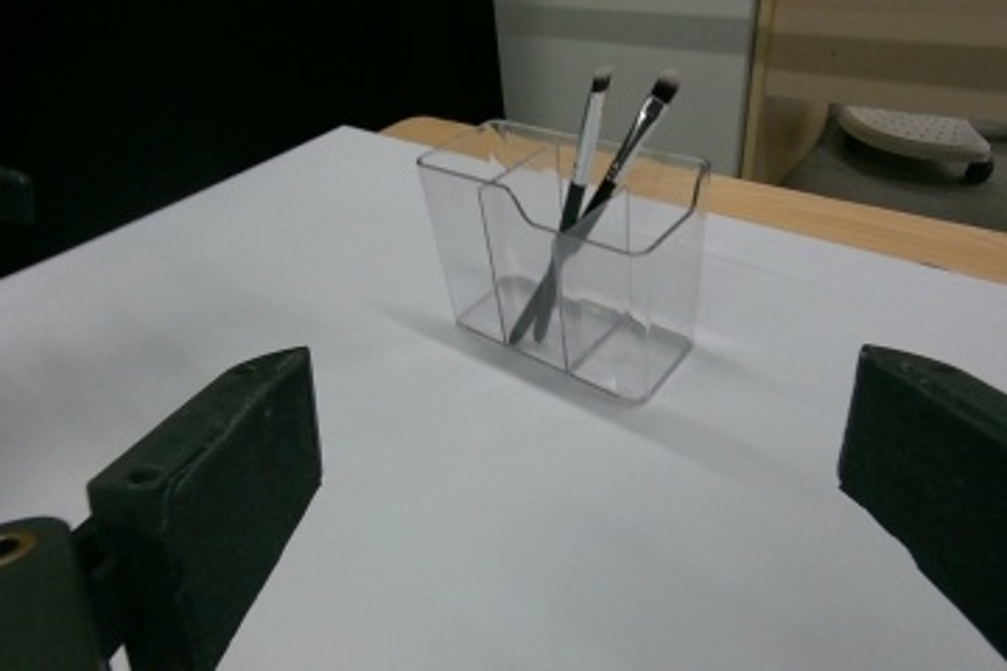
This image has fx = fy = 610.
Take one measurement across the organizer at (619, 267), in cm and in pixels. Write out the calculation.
Real span ≈ 13.4 cm
Opposite edges: (435, 235), (698, 286)
Span in the image = sqrt((698 - 435)^2 + (286 - 235)^2) = 268 px
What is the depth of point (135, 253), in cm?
47.0
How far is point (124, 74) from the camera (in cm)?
113.2
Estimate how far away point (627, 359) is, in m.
0.275
